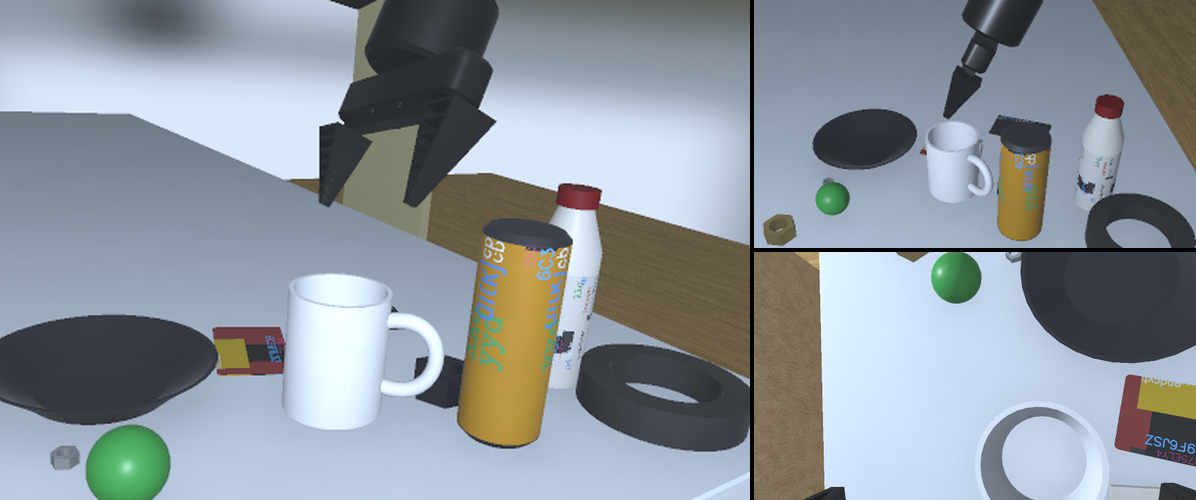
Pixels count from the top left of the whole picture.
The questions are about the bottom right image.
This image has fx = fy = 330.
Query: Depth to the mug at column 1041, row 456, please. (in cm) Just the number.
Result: 23.6
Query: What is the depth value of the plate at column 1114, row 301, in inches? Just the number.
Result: 9.6
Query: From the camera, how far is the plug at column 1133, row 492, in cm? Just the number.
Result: 21.2
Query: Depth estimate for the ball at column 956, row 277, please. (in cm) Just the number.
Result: 24.1
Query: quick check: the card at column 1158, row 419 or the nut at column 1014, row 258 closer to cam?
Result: card
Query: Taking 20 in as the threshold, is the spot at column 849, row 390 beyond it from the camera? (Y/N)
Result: N
